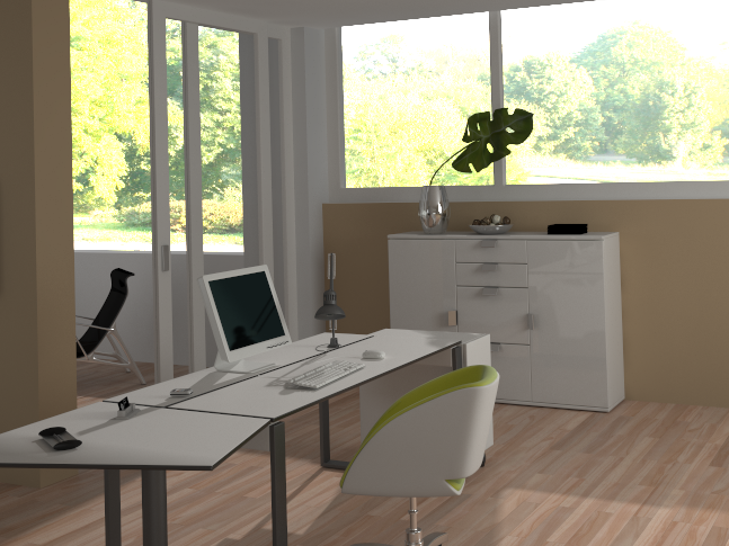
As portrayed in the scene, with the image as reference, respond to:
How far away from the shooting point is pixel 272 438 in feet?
11.9

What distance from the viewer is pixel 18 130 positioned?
516 centimetres

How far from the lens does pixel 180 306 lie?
634cm

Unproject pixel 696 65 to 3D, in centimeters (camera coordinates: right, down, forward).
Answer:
(213, -132, 614)

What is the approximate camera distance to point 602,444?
220 inches

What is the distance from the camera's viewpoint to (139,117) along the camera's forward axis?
14.8 metres

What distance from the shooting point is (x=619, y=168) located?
21.3ft

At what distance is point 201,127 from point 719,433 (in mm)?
3657

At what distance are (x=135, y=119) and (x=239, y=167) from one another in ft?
28.1

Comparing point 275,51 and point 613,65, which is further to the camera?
point 275,51

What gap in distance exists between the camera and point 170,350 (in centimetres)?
625

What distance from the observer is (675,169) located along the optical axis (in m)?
6.30

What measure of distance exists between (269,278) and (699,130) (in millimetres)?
3131

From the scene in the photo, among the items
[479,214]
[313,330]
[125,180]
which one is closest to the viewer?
[479,214]

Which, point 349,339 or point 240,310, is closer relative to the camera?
point 240,310

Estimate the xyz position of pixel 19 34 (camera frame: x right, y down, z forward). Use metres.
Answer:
(-1.77, -1.23, 5.10)

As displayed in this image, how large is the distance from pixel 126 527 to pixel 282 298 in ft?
9.50

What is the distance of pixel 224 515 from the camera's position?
476 cm

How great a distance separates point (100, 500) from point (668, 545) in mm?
2662

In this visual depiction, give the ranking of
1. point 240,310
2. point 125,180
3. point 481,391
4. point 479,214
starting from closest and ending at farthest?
point 481,391 → point 240,310 → point 479,214 → point 125,180

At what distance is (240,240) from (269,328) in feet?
7.71

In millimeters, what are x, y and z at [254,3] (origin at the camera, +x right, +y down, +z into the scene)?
(-707, -1704, 6192)
